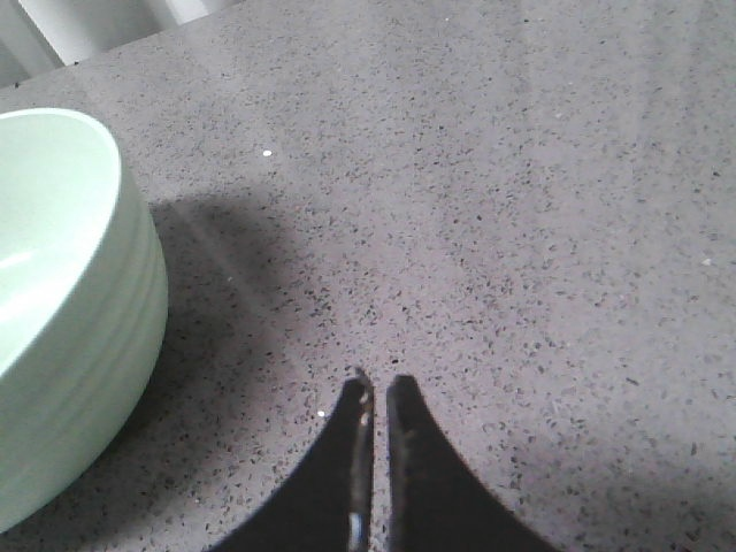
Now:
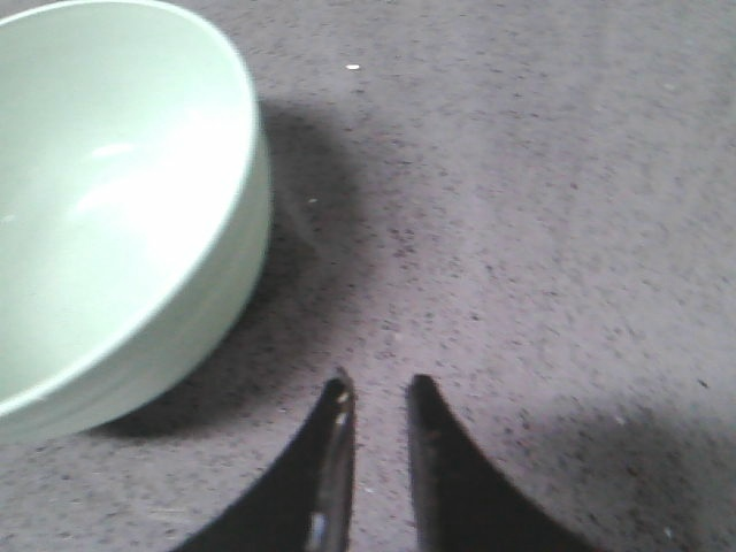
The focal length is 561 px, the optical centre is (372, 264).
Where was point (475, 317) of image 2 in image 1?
[397, 361]
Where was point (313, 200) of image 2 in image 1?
[230, 278]
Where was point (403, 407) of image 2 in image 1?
hidden
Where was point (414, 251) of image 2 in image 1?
[331, 307]
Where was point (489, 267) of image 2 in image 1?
[406, 308]
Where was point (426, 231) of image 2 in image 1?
[341, 286]
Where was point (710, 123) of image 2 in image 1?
[603, 138]
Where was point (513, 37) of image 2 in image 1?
[411, 101]
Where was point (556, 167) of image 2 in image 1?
[462, 204]
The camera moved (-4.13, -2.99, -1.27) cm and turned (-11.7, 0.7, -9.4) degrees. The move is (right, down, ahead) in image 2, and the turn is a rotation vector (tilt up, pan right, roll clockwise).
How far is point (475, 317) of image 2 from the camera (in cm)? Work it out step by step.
In image 1: (397, 361)
Lens distortion: small
With the camera's turn undone = (397, 361) rotated by (11.7, -0.7, 9.4) degrees = (383, 248)
Parallax in x = 383 - 475 = -92 px
Pixels from centre = 383 - 372 = 11 px
Depth = (focal length * move right - pixels from centre * move ahead) / parallax = (561 * (-4.13) - 11 * (-1.27)) / (-92) = (-2316.93 - (-13.97)) / (-92) = -2302.96 / (-92) = 25.0 cm
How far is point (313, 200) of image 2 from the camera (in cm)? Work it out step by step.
In image 1: (230, 278)
Lens distortion: small
With the camera's turn undone = (230, 278) rotated by (11.7, -0.7, 9.4) degrees = (229, 138)
Parallax in x = 229 - 313 = -84 px
Pixels from centre = 229 - 372 = -143 px
Depth = (focal length * move right - pixels from centre * move ahead) / parallax = (561 * (-4.13) - (-143) * (-1.27)) / (-84) = (-2316.93 - 181.61) / (-84) = -2498.54 / (-84) = 29.7 cm
